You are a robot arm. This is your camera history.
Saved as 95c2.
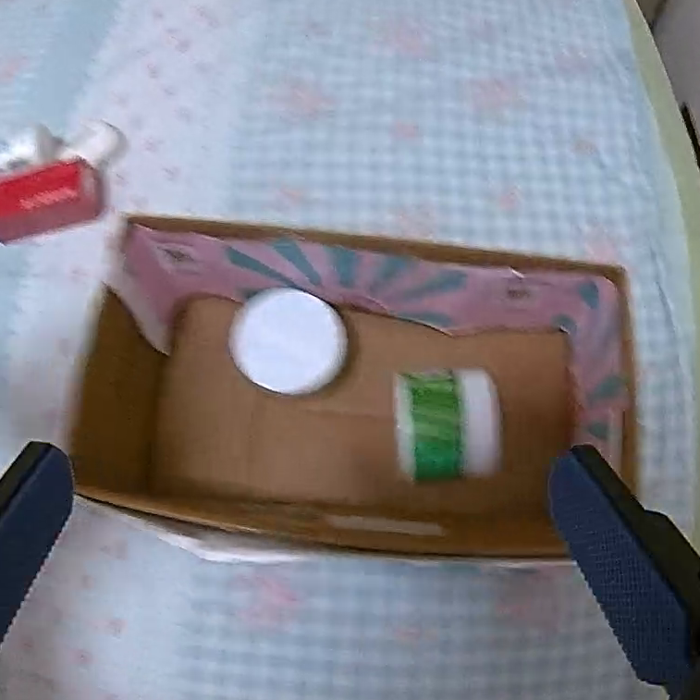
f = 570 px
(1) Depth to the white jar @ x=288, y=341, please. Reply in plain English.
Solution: 13.9in.
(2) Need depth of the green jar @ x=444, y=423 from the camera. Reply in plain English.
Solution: Depth: 12.0in.
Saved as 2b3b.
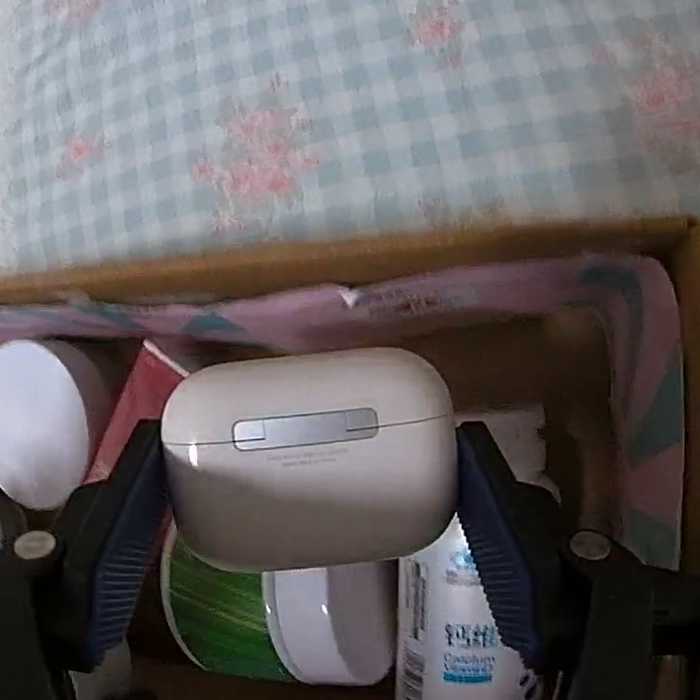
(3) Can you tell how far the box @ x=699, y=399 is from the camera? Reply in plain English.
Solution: 3.0in.
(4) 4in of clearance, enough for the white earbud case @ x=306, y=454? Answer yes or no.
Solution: Yes
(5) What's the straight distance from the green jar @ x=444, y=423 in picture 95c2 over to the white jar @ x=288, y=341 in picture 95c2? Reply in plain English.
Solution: Straight line: 4.3in.
